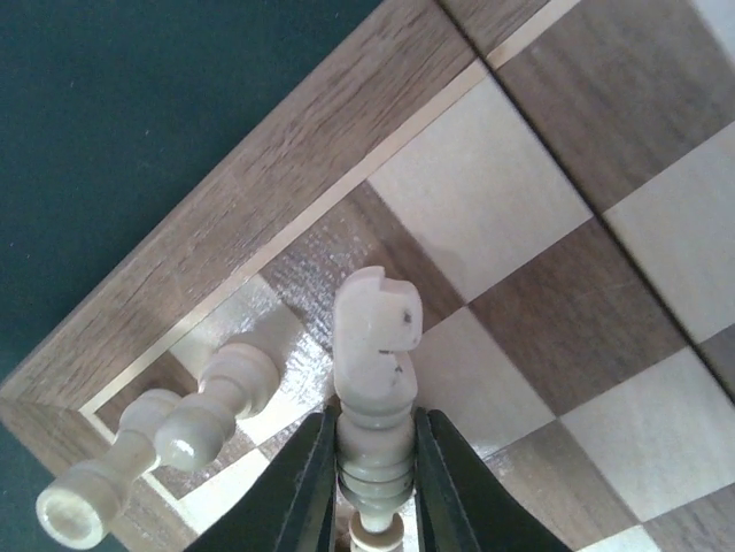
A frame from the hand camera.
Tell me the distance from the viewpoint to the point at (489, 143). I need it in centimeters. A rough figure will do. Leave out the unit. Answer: 8
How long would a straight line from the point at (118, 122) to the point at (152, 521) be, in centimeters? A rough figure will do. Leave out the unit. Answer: 10
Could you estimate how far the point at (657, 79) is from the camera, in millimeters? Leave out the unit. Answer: 72
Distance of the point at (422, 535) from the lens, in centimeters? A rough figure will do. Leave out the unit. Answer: 8
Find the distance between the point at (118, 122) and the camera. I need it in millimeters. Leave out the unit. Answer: 115
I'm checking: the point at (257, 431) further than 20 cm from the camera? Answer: No.
